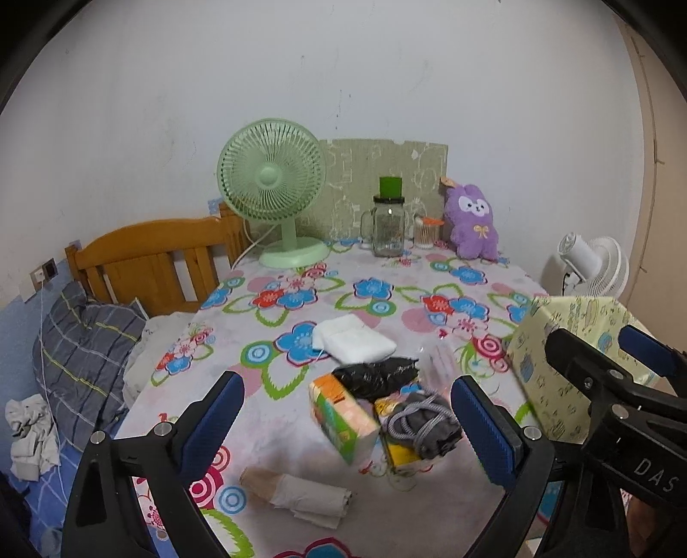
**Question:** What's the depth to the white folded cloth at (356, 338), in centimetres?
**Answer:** Around 32.7 centimetres.

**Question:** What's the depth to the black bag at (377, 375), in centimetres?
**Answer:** Around 25.9 centimetres.

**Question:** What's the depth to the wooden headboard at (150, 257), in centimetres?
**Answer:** Around 71.3 centimetres.

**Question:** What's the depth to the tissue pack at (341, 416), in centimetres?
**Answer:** Around 19.7 centimetres.

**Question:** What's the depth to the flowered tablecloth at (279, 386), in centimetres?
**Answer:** Around 29.3 centimetres.

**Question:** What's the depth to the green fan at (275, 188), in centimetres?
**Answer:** Around 45.4 centimetres.

